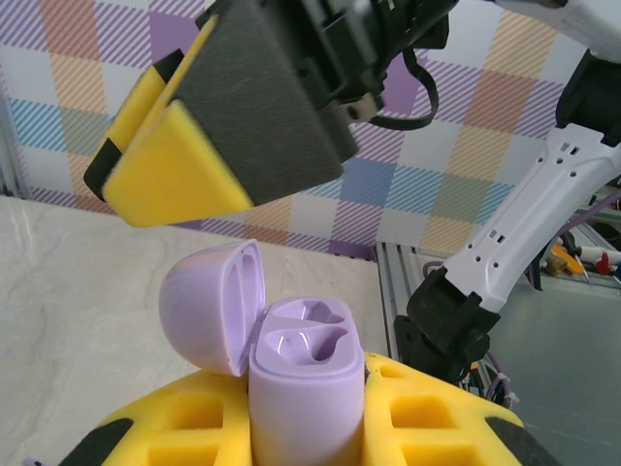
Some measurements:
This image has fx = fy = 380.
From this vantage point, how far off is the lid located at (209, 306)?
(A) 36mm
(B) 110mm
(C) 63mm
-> C
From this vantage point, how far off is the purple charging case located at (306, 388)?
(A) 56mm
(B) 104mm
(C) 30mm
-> A
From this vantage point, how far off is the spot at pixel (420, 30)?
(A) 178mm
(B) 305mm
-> A
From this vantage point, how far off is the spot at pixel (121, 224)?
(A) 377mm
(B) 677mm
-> B
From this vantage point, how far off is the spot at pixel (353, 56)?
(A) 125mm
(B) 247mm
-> A
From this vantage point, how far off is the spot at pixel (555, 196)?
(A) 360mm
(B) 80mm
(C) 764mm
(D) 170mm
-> A
